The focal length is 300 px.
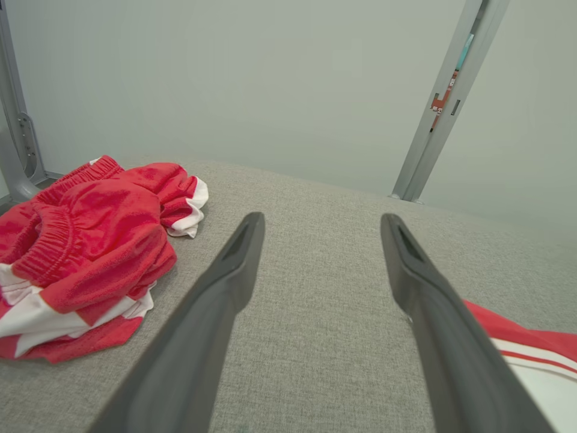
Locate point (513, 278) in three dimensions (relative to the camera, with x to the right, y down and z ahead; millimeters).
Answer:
(253, 70, 308)

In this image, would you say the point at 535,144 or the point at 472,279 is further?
the point at 535,144

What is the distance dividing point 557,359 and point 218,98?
0.72m

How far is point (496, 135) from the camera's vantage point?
2.083 ft

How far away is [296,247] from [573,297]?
316mm

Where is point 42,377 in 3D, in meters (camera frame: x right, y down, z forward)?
(-0.143, 0.093, 0.177)

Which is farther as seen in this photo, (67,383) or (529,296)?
(529,296)

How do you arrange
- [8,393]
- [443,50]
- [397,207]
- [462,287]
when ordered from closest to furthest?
[8,393] → [462,287] → [397,207] → [443,50]

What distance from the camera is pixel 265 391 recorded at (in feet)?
0.61

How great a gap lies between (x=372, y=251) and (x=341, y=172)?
46.2 cm

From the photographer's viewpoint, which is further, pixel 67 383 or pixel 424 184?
pixel 424 184

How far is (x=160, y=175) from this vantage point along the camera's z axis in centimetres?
29.1

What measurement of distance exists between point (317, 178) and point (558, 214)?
25.56 inches

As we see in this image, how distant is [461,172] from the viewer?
0.70 meters

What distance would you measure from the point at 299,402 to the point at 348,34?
64.2 centimetres

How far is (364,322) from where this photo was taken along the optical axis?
0.765 ft

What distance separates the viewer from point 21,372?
0.18 meters

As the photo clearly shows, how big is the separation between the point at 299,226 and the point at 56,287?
215 mm

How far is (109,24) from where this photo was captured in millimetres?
639

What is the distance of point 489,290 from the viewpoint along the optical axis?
0.28 meters

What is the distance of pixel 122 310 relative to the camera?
0.672ft

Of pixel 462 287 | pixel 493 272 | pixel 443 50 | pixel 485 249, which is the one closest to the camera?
pixel 462 287

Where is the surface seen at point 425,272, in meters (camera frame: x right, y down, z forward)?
(0.037, 0.015, 0.076)
